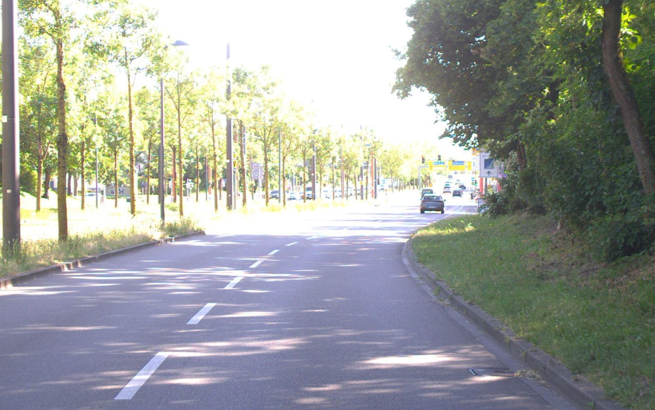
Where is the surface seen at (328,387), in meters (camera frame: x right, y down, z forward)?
(0.01, 1.43, 11.26)

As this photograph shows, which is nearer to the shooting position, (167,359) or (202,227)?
(167,359)

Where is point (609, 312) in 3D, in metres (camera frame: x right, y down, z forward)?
(2.84, 1.07, 14.29)

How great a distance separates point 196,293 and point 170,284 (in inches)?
78.0

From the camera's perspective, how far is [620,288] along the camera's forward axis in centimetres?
1665

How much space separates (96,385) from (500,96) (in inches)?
1211

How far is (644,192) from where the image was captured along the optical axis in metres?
19.8

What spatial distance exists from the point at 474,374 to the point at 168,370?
8.61ft

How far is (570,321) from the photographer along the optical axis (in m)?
14.1

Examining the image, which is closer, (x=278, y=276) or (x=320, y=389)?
(x=320, y=389)

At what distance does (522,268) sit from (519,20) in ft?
43.5

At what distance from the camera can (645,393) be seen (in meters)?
9.58

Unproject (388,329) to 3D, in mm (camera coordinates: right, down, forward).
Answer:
(690, 1399, 16064)

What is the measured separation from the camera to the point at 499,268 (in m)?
22.6

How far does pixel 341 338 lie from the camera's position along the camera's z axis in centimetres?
1498

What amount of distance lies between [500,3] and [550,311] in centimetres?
2172

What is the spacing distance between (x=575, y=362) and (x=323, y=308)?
7.54 meters

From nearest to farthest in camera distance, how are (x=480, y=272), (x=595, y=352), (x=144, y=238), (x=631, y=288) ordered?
1. (x=595, y=352)
2. (x=631, y=288)
3. (x=480, y=272)
4. (x=144, y=238)

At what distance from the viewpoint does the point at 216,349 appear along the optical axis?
45.0ft

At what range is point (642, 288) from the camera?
52.6 ft

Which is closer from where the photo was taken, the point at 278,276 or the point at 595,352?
the point at 595,352

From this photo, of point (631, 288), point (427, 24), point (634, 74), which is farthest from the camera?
point (427, 24)

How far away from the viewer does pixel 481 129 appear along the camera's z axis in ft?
130
